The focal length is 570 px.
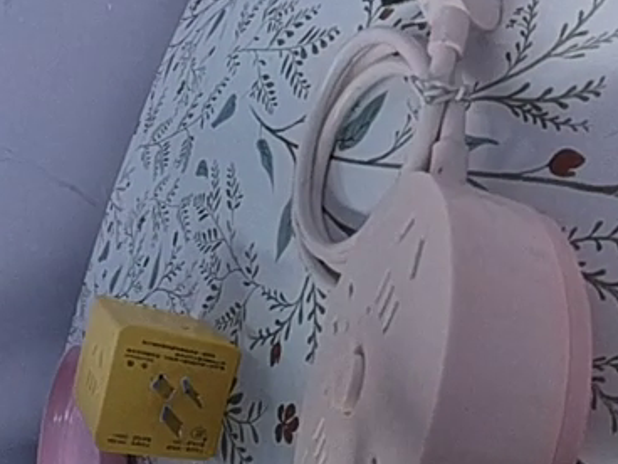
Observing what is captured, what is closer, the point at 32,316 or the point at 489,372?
the point at 489,372

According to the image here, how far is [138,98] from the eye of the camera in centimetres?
59.9

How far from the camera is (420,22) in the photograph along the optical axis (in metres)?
0.217

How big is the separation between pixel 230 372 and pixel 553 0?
0.204 metres

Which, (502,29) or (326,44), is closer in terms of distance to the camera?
(502,29)

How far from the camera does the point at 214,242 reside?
316 mm

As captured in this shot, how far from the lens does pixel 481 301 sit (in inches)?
3.22

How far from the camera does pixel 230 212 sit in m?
0.309

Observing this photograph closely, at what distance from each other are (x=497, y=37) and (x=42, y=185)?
0.526m

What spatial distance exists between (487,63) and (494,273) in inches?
4.74

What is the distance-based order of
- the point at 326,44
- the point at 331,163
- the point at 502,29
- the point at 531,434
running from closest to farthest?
the point at 531,434, the point at 502,29, the point at 331,163, the point at 326,44

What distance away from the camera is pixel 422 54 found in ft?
0.589

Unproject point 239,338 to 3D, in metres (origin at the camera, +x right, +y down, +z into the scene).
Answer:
(-0.033, 0.050, 0.266)

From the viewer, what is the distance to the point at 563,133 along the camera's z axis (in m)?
0.150

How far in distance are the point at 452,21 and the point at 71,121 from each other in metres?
0.507

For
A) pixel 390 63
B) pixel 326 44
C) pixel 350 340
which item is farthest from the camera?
pixel 326 44

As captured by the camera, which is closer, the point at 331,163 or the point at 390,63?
the point at 390,63

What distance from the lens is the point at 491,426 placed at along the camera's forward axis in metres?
0.076

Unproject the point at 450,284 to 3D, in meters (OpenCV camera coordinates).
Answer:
(0.021, 0.008, 0.083)

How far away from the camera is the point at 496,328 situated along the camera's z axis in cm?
8.0

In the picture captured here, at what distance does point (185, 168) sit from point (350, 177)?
19.0 centimetres

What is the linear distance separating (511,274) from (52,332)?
633 millimetres

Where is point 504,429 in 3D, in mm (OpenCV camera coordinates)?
(28, 29, 76)
